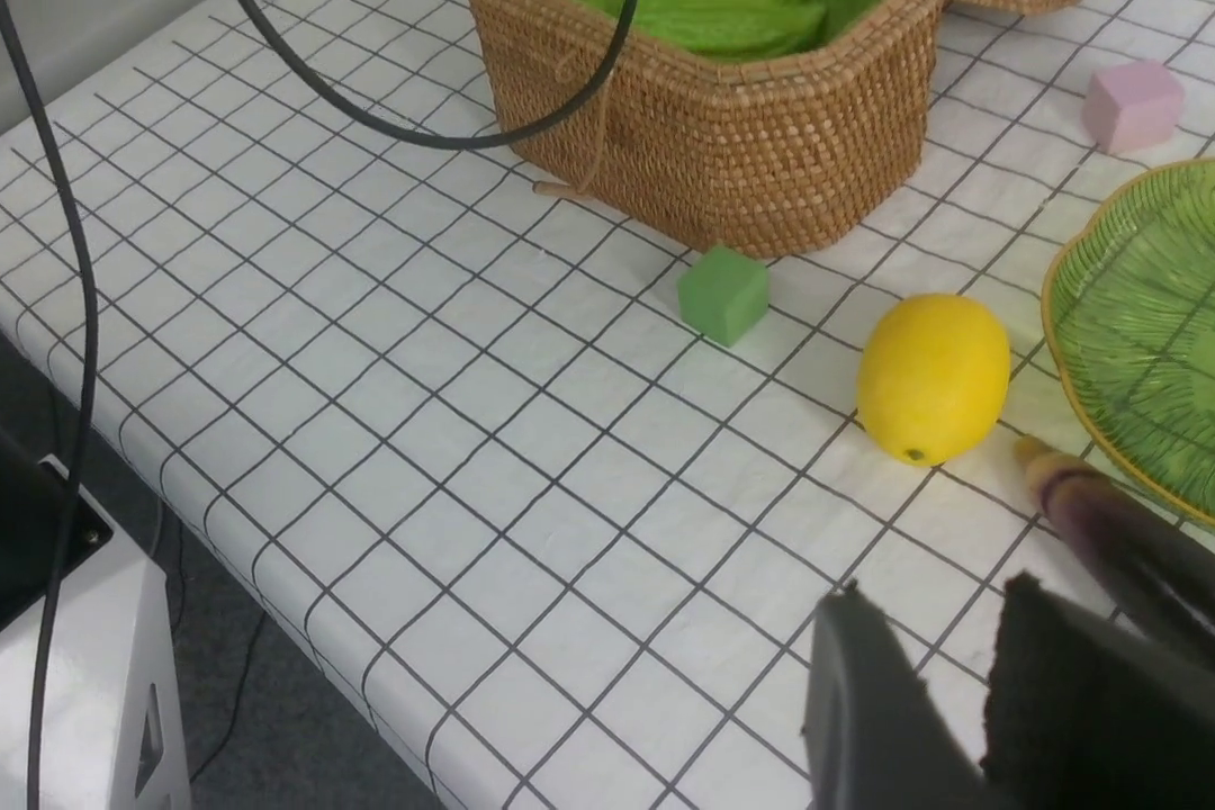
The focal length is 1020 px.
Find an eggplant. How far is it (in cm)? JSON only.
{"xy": [1124, 541], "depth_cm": 42.2}
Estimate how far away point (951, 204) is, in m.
0.599
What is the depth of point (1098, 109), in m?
0.597
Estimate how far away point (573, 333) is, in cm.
59.2
